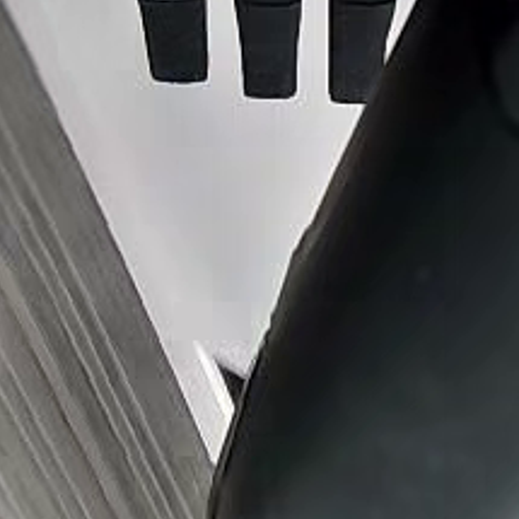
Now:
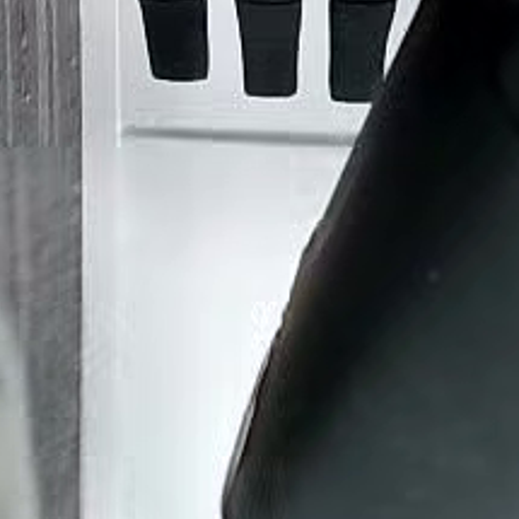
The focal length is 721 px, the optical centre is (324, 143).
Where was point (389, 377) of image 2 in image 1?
on the gripper
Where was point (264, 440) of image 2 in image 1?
on the gripper
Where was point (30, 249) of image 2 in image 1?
out of view
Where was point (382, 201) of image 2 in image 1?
on the gripper
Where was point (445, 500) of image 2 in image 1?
on the gripper
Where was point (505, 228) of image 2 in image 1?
on the gripper
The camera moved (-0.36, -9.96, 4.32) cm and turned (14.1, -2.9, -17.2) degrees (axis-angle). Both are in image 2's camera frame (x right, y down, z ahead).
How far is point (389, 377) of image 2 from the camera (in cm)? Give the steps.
In image 1: it moves with the camera, so can't triangulate
Depth ≈ 5.4 cm
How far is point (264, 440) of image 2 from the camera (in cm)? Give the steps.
In image 1: it moves with the camera, so can't triangulate
Depth ≈ 6.5 cm
